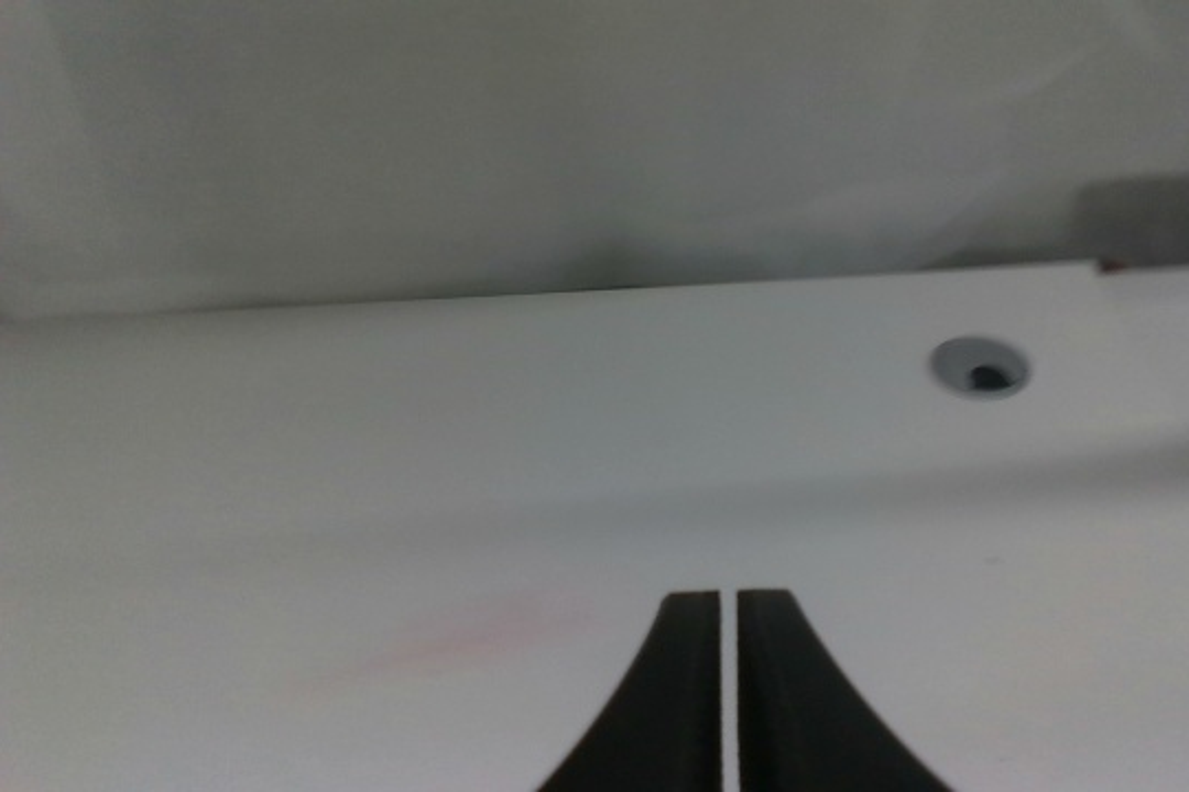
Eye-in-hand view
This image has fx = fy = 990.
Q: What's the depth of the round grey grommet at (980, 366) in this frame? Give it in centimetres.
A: 57.2
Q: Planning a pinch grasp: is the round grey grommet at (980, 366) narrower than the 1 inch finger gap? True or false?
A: false
